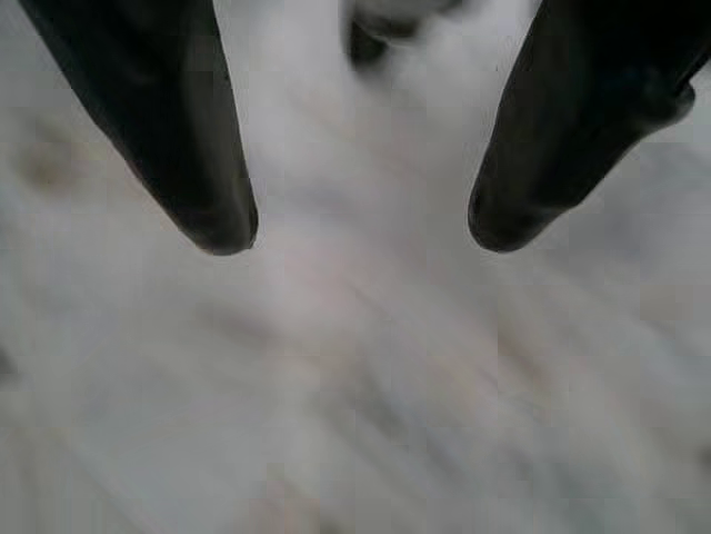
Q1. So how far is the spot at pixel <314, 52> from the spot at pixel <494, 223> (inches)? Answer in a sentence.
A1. Measured in 3D, the distance from the spot at pixel <314, 52> to the spot at pixel <494, 223> is 23.1in.

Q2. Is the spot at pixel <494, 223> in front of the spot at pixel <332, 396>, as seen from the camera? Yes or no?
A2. Yes

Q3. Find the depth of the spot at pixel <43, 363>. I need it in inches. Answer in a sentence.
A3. The spot at pixel <43, 363> lies at roughly 29.2in from the camera.

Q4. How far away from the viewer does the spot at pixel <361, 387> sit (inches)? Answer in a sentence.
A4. The spot at pixel <361, 387> is at a depth of 25.6in.

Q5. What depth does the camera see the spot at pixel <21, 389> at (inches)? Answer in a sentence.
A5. The spot at pixel <21, 389> appears at a camera distance of 29.2in.

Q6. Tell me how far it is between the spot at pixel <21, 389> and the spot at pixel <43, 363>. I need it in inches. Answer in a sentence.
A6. The Euclidean distance from the spot at pixel <21, 389> to the spot at pixel <43, 363> measures 2.3in.

